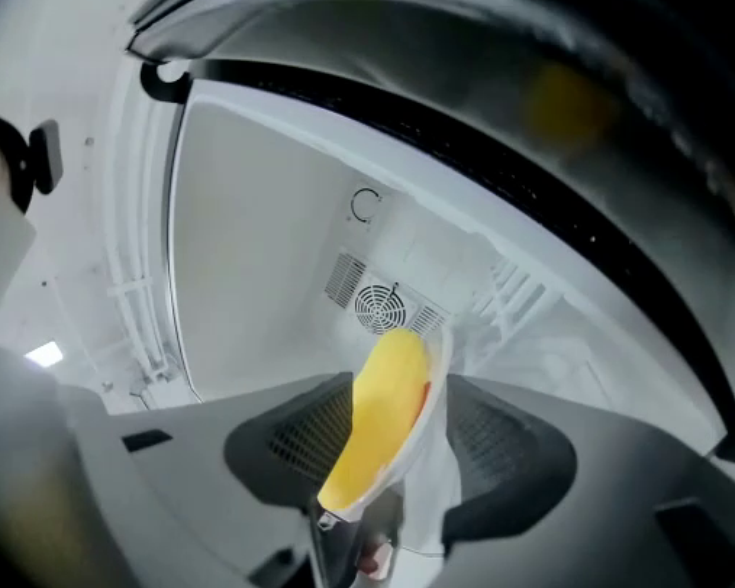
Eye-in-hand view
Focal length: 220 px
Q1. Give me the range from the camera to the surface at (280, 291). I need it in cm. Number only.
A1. 32.8

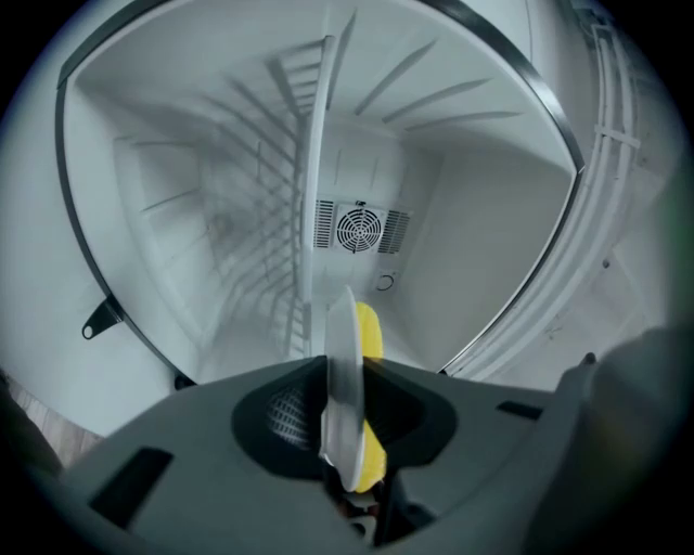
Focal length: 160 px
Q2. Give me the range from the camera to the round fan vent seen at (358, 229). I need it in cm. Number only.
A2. 27.6

